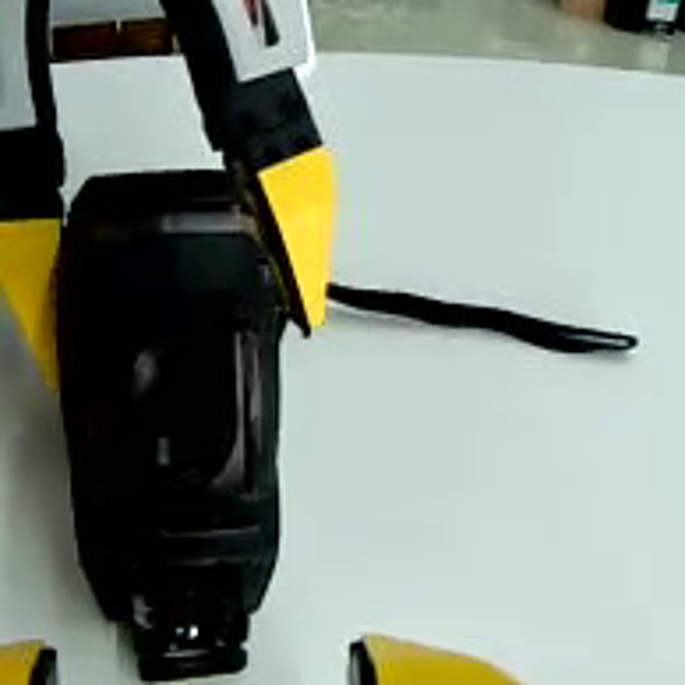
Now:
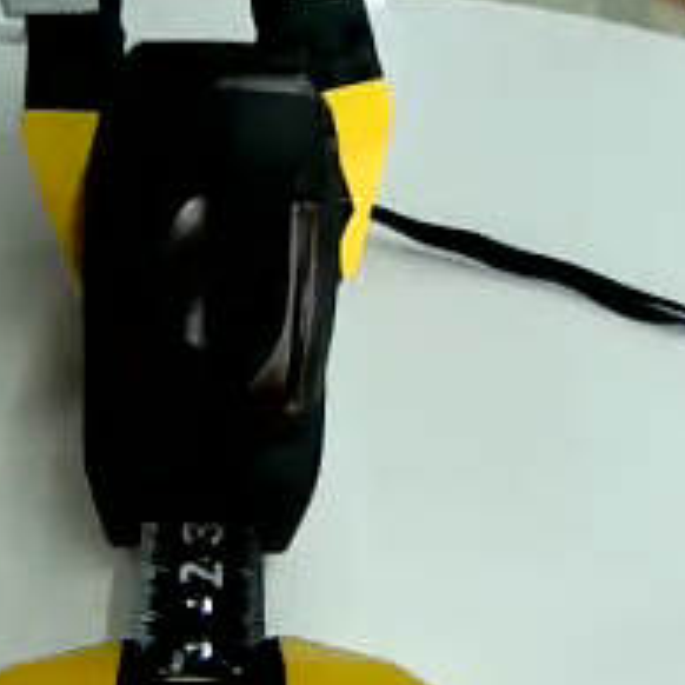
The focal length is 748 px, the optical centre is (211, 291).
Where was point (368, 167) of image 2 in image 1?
[316, 234]
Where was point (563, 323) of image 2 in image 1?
[495, 363]
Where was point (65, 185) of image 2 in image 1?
[29, 298]
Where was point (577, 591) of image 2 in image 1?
[538, 594]
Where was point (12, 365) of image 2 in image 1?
out of view
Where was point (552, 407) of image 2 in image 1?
[495, 435]
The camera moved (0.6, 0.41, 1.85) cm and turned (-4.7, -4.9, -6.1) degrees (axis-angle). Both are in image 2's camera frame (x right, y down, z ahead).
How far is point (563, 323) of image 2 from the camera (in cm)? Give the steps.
Match in image 1: (495, 363)
Lens distortion: too large to triangulate
Depth ≈ 21.5 cm
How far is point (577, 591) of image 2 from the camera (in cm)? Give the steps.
Match in image 1: (538, 594)
Lens distortion: too large to triangulate
Depth ≈ 14.4 cm
